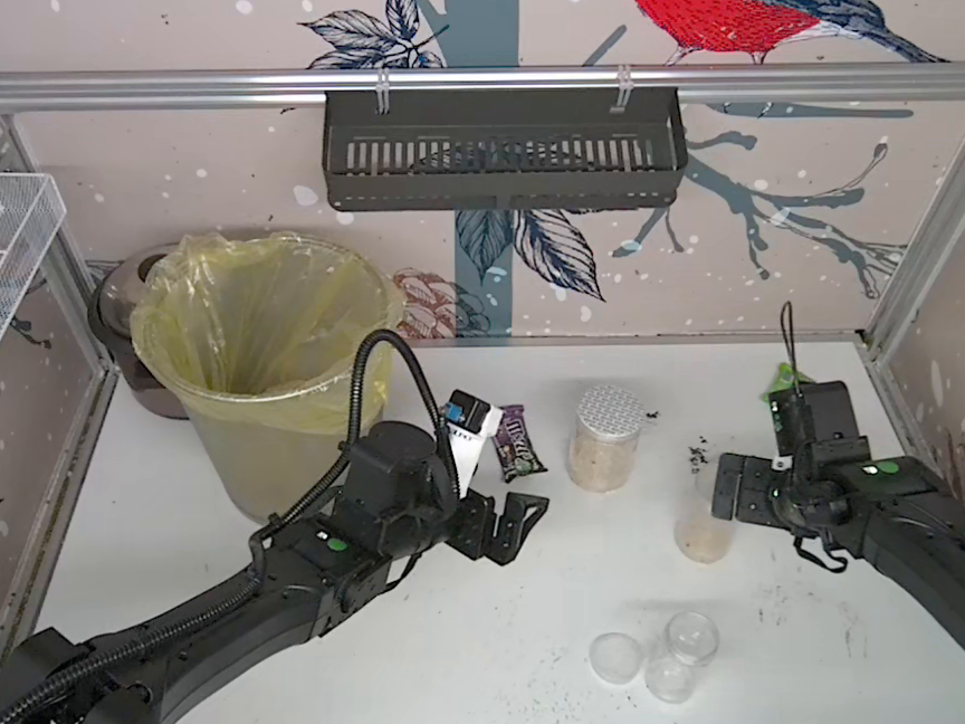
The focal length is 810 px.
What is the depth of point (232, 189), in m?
1.089
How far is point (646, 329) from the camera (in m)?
1.265
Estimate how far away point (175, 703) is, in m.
0.484
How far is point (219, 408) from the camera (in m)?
0.819
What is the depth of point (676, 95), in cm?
91.8
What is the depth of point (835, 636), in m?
0.932
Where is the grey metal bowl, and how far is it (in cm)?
(111, 306), 105.3 cm
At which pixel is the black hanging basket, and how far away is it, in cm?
(416, 155), 108.4 cm
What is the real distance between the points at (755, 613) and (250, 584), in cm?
64.2
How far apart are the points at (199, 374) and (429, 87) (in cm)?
43.3
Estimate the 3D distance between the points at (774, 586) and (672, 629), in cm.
22.4
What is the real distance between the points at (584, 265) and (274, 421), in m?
0.569
